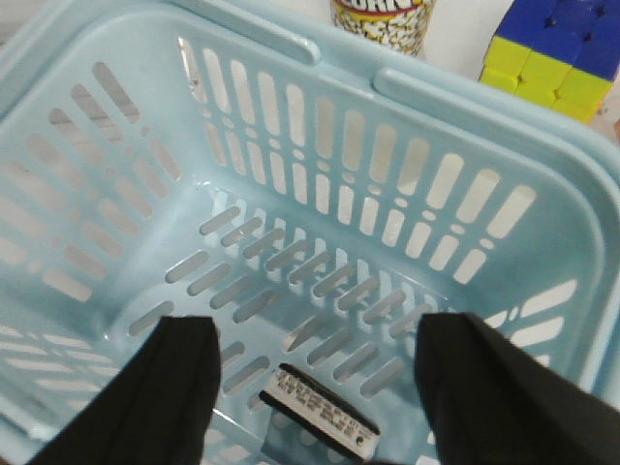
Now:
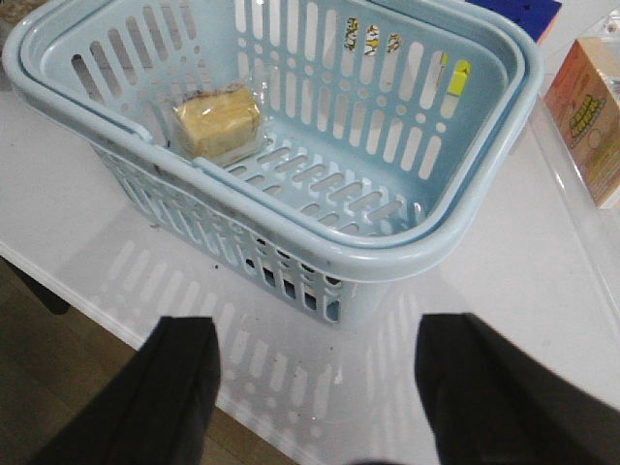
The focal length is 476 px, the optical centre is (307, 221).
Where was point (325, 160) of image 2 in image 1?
[330, 246]
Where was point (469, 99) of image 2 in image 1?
[533, 230]
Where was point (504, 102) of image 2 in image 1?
[611, 320]
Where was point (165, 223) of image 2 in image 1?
hidden
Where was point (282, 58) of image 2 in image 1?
[261, 137]
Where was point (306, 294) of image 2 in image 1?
out of view
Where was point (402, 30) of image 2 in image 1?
[431, 137]
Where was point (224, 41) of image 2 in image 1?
[182, 113]
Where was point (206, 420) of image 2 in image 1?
on the gripper
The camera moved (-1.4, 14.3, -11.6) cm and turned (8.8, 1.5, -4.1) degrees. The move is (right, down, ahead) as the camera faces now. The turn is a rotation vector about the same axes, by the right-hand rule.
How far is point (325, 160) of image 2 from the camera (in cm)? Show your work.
Match in image 1: (330, 246)
Lens distortion: small
With the camera's turn undone = (330, 246) rotated by (-8.8, -1.5, 4.1) degrees = (313, 322)
Disparity in y = 322 - 160 = 162 px
Pixels from centre = 322 - 221 = 101 px
Depth = (focal length * move down - pixels from centre * move ahead) / disparity = (476 * 14.3 - 101 * (-11.6)) / 162 = (6806.8 - (-1171.6)) / 162 = 7978.4 / 162 = 49.2 cm
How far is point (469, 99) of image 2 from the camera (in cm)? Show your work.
Match in image 1: (533, 230)
Lens distortion: small
With the camera's turn undone = (533, 230) rotated by (-8.8, -1.5, 4.1) degrees = (518, 319)
Disparity in y = 319 - 99 = 220 px
Pixels from centre = 319 - 221 = 98 px
Depth = (focal length * move down - pixels from centre * move ahead) / disparity = (476 * 14.3 - 98 * (-11.6)) / 220 = (6806.8 - (-1136.8)) / 220 = 7943.6 / 220 = 36.1 cm
